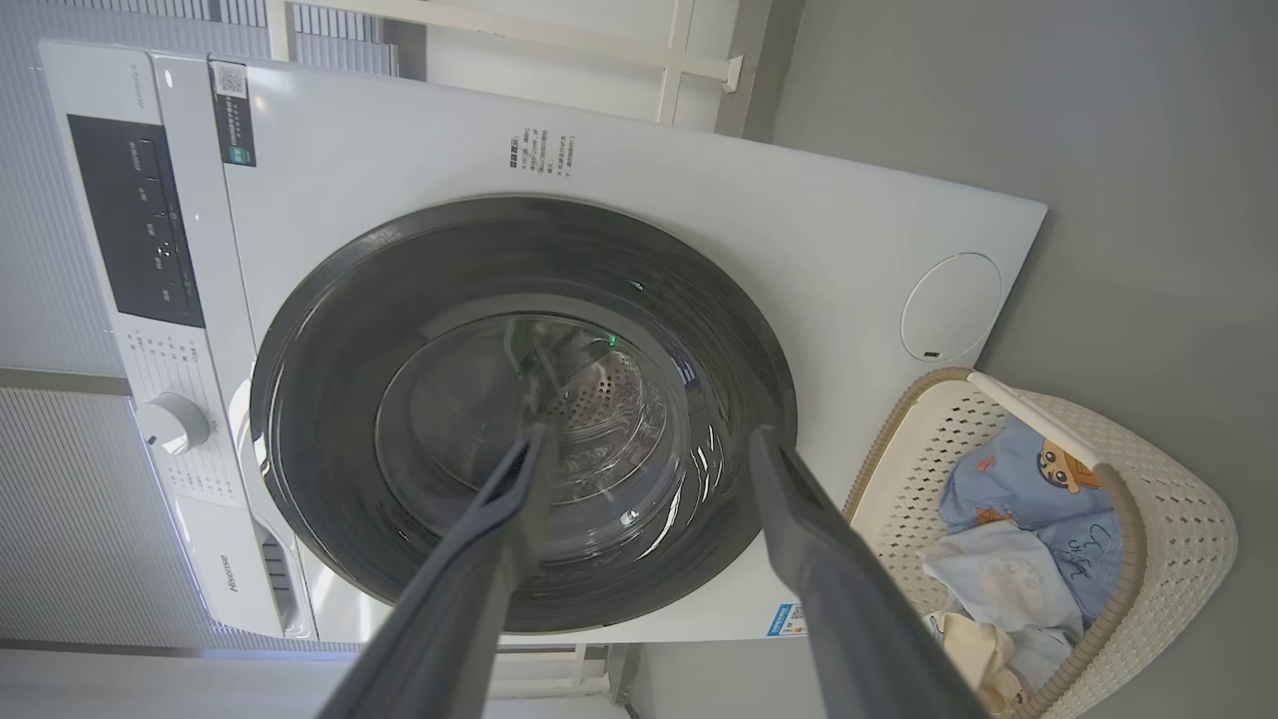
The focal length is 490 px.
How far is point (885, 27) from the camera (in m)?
0.72
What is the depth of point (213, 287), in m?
0.36
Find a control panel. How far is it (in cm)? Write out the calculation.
Location: (134, 219)
Opposite edges: (115, 120), (160, 321)
Apparent span = sqrt((160 - 115)**2 + (321 - 120)**2) = 206 px
Real span ~ 14.3 cm
Distance = focal length * real span / apparent span = 490 * 14.3 / 206 = 34.0 cm
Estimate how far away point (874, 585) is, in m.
0.07
